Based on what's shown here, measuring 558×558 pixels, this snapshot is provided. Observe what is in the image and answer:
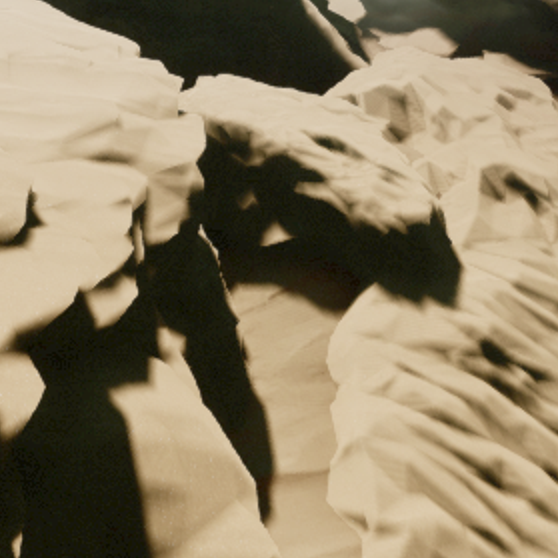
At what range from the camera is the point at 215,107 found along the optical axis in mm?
13394

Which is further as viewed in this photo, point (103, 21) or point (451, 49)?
point (451, 49)

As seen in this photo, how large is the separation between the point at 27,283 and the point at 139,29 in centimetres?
1383

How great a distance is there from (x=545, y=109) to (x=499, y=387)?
10648mm

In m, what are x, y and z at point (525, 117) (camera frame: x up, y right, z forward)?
(4.63, 6.64, 19.18)

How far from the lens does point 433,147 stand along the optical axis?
1640 centimetres

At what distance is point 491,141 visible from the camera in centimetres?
1694

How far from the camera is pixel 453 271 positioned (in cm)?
1361

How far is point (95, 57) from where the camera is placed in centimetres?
1183

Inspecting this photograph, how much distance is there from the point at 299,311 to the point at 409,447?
9.66 feet

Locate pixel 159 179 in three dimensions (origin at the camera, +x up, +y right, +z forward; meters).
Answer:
(1.62, -1.95, 10.01)

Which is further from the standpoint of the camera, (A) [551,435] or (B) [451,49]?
(B) [451,49]

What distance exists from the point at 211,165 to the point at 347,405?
5.46 meters

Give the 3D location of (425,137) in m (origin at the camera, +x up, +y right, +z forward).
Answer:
(3.60, 3.47, 16.61)

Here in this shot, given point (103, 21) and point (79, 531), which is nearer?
point (79, 531)

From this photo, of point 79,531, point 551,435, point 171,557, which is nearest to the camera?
point 79,531

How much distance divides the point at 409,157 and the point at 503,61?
582 inches

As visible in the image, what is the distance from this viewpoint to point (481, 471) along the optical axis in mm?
11522

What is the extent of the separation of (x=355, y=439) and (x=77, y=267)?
5.75 metres

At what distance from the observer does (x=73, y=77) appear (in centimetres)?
1078

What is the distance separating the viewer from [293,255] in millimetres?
13200

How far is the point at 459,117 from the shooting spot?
675 inches

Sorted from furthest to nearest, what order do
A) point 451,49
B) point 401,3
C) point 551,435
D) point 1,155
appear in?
point 401,3 → point 451,49 → point 551,435 → point 1,155
